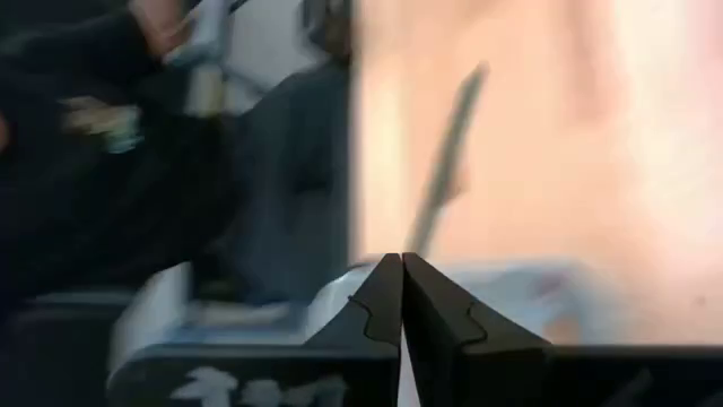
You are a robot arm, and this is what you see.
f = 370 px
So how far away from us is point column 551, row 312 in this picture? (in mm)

Depth: 202mm.

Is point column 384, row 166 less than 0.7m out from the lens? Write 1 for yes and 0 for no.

1

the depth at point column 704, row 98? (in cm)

About 17.8cm from the camera.

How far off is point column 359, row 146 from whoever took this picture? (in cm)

Around 31.1cm.

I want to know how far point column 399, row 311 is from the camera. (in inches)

About 2.7in from the camera.

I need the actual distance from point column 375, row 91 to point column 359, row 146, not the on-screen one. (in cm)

About 4.9cm.

